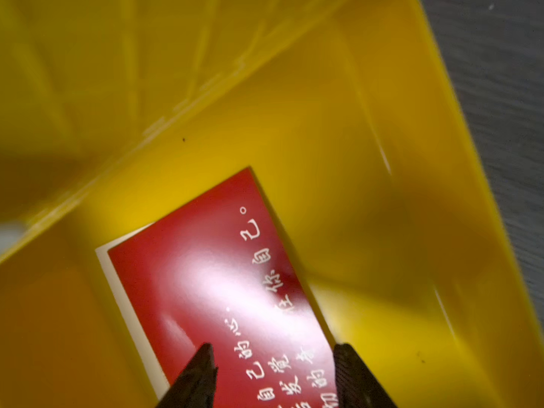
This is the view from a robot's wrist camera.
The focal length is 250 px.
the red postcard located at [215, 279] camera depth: 139 mm
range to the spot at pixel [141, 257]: 149 mm
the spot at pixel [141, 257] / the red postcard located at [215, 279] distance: 47 mm
